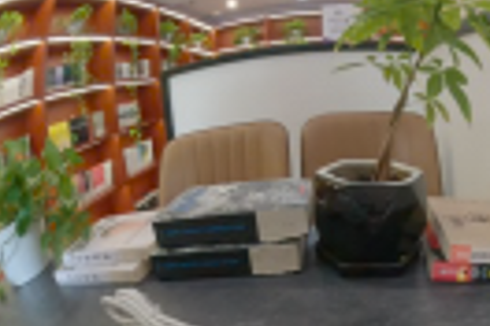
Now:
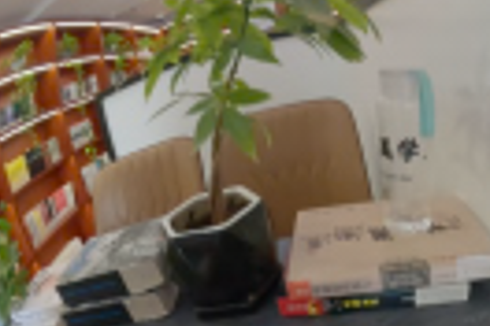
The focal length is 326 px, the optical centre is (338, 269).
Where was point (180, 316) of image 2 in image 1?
[311, 273]
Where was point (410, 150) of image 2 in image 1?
out of view
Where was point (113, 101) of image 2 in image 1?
[180, 81]
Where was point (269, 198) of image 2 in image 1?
hidden
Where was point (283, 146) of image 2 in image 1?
[368, 149]
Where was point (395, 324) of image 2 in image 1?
out of view
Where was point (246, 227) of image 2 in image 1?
[418, 189]
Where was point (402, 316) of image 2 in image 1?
out of view
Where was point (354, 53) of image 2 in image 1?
out of view
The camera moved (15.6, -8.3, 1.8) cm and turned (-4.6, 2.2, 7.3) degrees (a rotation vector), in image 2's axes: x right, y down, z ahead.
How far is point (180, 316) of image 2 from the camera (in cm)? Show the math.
In image 1: (311, 273)
Lens distortion: too large to triangulate
Estimated depth ~ 38.1 cm
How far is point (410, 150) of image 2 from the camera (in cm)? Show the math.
In image 1: out of view, so can't triangulate
Estimated depth ~ 31.2 cm
